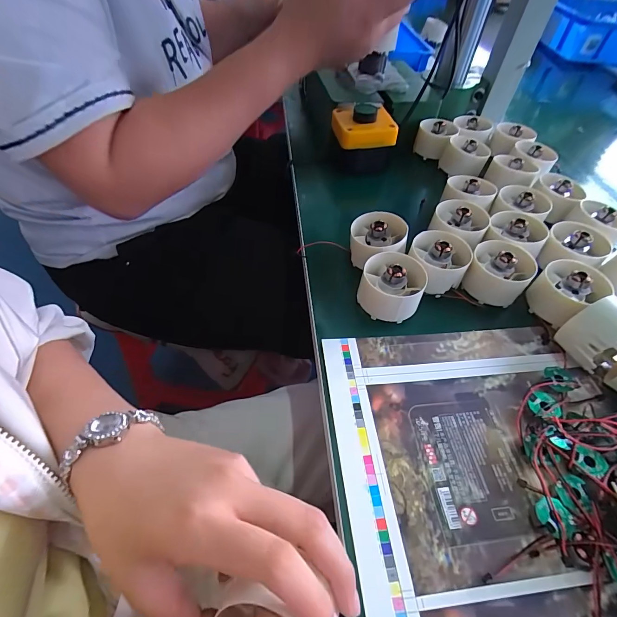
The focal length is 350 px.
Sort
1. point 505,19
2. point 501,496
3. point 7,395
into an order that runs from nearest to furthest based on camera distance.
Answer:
point 7,395
point 501,496
point 505,19

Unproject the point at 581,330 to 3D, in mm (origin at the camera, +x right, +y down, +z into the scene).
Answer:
(200, 16, 257)

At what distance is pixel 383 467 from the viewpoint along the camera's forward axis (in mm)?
225

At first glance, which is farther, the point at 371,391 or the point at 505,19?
the point at 505,19

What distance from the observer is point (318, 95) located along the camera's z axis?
0.551 meters

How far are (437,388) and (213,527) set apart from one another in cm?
18.1

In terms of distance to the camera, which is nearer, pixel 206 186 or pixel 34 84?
pixel 34 84

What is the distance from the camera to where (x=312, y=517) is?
16.4 centimetres

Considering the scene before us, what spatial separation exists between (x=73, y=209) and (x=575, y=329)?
0.541 meters

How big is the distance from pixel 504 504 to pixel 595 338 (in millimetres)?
136

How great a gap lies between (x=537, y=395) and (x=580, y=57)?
937mm

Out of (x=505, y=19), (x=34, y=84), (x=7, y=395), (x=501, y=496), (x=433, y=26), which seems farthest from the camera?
(x=433, y=26)

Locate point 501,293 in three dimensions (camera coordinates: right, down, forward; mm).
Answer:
(164, -13, 296)

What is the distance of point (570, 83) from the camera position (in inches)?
32.41

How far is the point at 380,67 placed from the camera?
0.500 metres

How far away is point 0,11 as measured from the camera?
252mm

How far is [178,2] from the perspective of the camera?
1.433 feet

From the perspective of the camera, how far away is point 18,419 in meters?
0.186

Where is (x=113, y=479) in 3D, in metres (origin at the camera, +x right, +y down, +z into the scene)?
(-0.099, 0.087, 0.178)

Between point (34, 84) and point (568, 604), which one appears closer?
point (568, 604)

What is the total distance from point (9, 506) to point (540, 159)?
1.899 feet

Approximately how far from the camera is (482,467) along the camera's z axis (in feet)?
0.748

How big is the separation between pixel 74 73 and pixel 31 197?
0.216m
